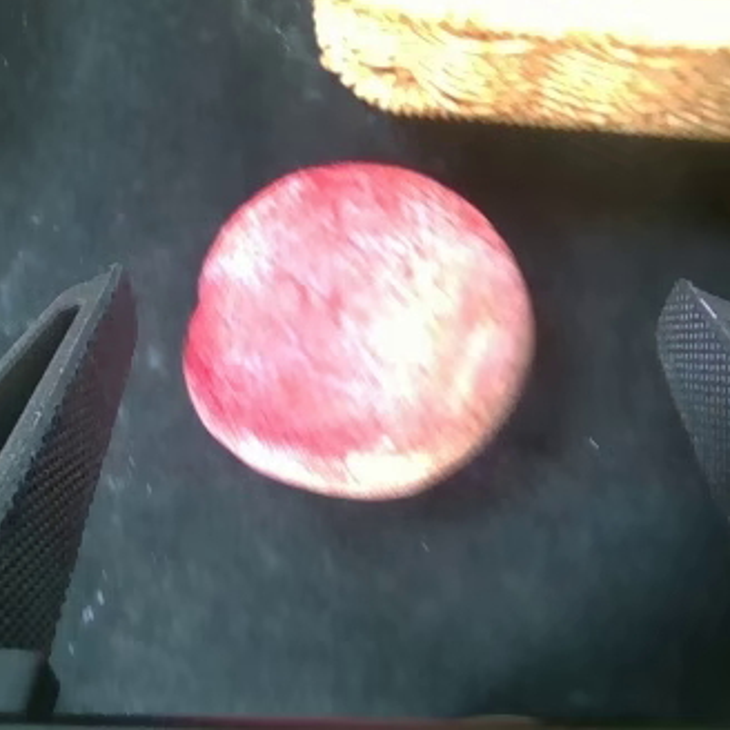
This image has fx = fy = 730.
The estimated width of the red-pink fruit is six centimetres.
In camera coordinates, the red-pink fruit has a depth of twelve centimetres.
